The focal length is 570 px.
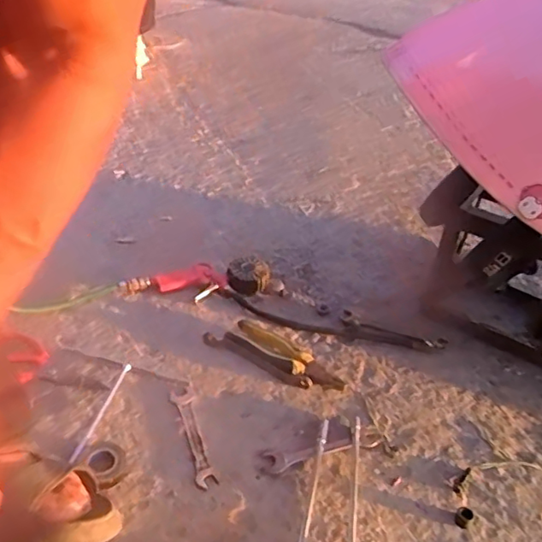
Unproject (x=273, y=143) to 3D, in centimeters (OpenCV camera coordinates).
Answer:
(0.6, -36.2, 161.8)

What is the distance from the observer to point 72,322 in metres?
0.884

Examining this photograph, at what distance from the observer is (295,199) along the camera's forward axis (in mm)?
1302

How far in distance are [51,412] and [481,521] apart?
0.549 m

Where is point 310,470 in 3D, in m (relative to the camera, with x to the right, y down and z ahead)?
(0.049, 0.246, 0.702)

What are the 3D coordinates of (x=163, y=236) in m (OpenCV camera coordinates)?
(-0.214, -0.069, 1.140)

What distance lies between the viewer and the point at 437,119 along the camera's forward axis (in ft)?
1.797

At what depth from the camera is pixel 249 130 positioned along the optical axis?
1702 millimetres

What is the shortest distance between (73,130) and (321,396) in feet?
1.897

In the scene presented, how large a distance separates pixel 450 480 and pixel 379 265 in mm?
482

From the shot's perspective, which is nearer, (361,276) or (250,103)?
(361,276)

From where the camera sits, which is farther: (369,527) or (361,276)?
(361,276)

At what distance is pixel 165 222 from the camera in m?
1.171

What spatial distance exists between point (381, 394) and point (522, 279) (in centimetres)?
47.2

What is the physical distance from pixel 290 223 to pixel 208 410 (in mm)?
550

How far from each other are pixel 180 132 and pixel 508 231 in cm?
100.6

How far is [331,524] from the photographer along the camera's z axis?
25.56 inches

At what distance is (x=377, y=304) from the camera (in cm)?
102.3

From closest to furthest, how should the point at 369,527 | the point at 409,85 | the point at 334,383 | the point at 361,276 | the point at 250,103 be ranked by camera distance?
the point at 409,85 → the point at 369,527 → the point at 334,383 → the point at 361,276 → the point at 250,103

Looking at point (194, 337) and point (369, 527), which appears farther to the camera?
point (194, 337)

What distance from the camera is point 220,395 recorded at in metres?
0.795

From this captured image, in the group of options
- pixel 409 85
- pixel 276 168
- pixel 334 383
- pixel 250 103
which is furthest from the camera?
pixel 250 103

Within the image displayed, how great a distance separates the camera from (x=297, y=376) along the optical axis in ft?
2.684
